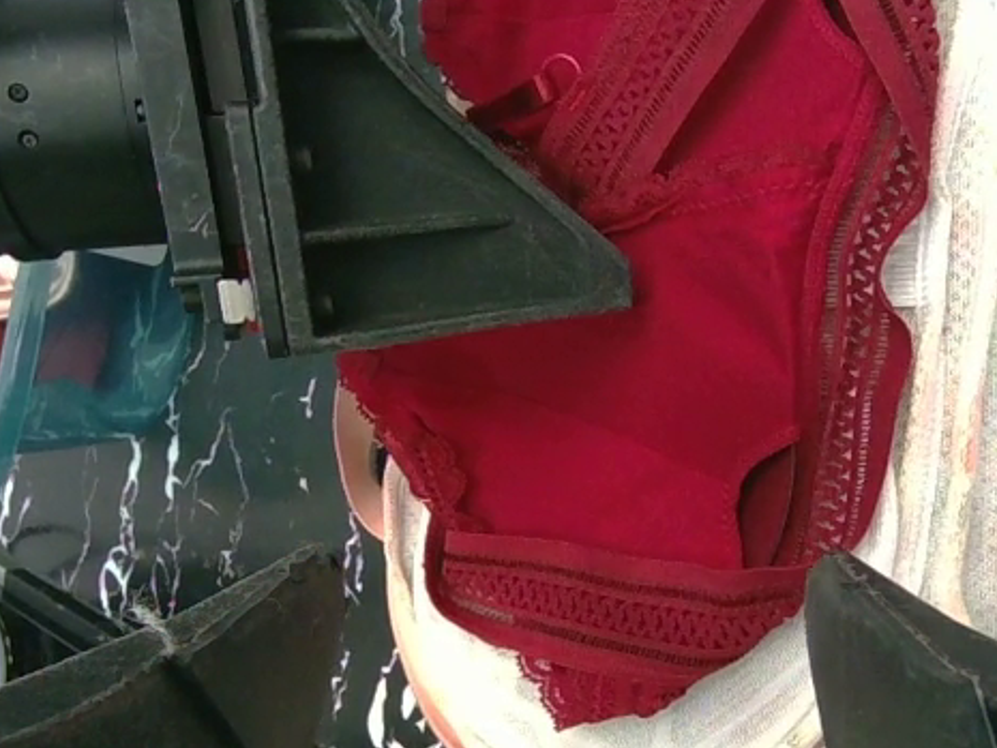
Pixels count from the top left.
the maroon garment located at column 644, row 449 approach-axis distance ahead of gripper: 7.6 cm
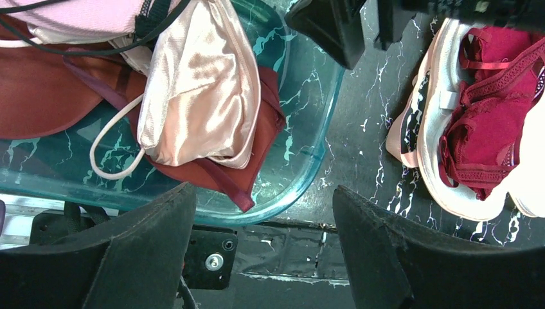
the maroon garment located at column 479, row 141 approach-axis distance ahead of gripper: 16.0 cm
